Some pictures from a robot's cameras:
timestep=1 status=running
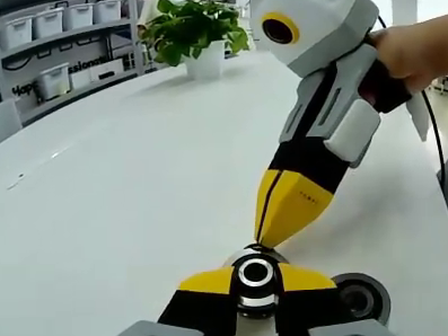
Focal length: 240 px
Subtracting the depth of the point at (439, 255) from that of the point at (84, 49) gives 206.9 cm.
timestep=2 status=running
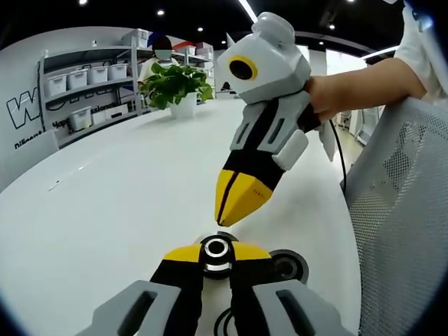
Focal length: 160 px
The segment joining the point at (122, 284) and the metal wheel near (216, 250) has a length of 9.6 cm.
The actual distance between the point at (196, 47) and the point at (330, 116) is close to 490.3 cm.
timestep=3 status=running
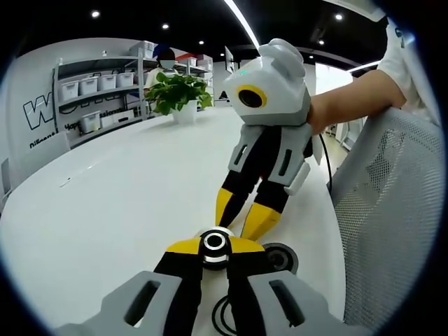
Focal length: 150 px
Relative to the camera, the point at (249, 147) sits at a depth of 15.7 cm.
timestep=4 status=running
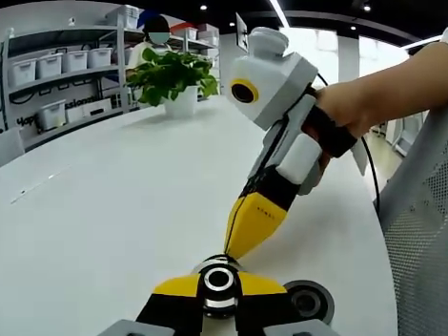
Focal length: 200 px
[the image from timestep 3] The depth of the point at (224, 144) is 41.6 cm.
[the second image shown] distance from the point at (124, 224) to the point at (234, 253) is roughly 14.9 cm
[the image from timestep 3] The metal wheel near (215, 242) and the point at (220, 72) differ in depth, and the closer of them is the metal wheel near (215, 242).
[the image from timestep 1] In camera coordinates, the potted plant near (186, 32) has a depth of 66.1 cm.
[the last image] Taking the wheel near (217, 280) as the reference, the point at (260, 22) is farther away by 439.9 cm.
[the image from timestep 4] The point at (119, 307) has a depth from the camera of 10.8 cm.
